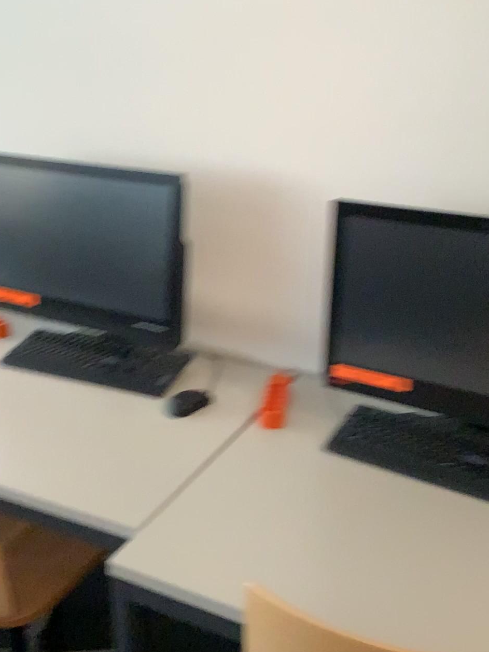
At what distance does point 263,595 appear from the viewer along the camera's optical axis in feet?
3.82

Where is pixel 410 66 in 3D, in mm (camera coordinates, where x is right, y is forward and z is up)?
(331, 1649, 518)

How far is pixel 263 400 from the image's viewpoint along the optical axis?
1.79 meters

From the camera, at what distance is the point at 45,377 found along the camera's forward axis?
6.14ft

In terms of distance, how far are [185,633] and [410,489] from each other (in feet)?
2.68

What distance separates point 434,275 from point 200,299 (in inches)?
26.7

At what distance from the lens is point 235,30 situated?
1.80m

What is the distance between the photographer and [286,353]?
199cm

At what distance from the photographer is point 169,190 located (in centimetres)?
179

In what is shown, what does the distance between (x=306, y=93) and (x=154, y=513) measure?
936 millimetres

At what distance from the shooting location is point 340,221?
5.92 feet

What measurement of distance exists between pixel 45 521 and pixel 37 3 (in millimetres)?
1245

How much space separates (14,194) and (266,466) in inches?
37.1

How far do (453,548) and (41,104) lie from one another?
148 cm

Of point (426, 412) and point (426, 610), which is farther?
point (426, 412)

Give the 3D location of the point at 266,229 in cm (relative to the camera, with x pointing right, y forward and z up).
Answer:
(5, 193, 23)

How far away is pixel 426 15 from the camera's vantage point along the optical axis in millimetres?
1602

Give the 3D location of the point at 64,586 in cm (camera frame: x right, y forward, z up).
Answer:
(-38, 174, -55)

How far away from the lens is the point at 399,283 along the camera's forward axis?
158 centimetres
